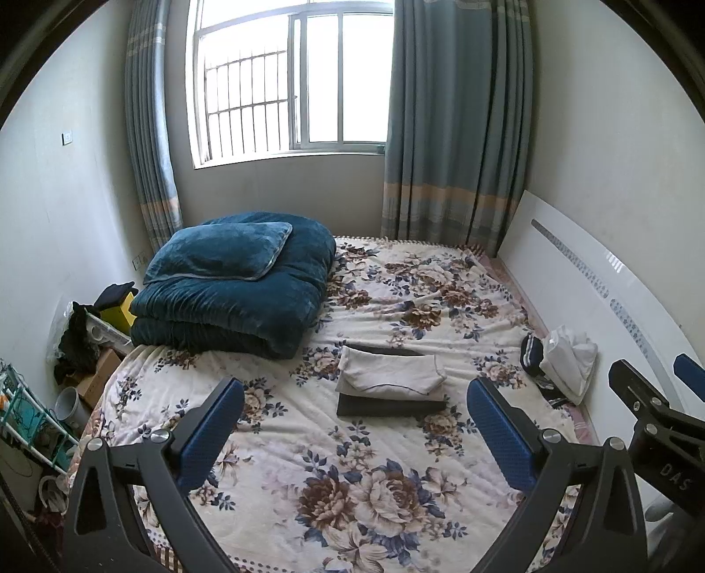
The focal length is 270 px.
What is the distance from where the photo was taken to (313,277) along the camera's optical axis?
1.017m

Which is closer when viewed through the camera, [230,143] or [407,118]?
[407,118]

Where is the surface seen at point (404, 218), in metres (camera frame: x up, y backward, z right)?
(0.479, -1.583, 0.323)

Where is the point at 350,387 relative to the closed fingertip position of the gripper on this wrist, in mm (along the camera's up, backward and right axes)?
(-212, -577, -4)

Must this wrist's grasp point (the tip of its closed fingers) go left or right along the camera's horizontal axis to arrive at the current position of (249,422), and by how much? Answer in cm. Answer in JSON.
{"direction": "left", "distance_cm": 29.3}

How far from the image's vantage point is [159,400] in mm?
677

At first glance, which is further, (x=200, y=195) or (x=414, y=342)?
(x=200, y=195)

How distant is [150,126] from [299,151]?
1.214 metres

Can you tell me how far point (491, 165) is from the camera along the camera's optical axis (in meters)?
1.283

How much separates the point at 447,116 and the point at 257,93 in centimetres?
136.6

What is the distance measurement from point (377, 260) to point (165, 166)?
1.763 metres

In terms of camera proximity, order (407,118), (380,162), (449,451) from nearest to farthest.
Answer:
(449,451) < (407,118) < (380,162)

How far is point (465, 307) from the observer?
3.410ft

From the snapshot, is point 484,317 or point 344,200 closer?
point 484,317

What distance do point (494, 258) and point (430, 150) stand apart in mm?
773

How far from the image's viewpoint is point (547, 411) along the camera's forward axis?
0.655 m

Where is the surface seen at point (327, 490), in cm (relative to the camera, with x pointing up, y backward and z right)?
(-47.8, -54.3, -6.1)

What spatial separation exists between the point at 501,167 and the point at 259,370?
1.620 metres

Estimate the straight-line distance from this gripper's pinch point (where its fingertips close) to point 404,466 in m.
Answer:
0.632

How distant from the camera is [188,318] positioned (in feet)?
2.674

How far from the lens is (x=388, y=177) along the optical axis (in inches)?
56.89

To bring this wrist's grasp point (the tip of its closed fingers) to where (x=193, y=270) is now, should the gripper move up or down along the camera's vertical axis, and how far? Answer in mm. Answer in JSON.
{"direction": "up", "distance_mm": 142}

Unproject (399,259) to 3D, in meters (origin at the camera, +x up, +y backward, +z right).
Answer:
(0.186, -1.319, 0.236)

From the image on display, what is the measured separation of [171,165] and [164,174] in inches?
4.11

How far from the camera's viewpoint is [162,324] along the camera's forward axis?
2.788ft

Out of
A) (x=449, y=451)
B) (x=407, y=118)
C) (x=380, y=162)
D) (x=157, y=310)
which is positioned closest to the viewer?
(x=449, y=451)

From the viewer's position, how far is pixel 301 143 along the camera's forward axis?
173.6cm
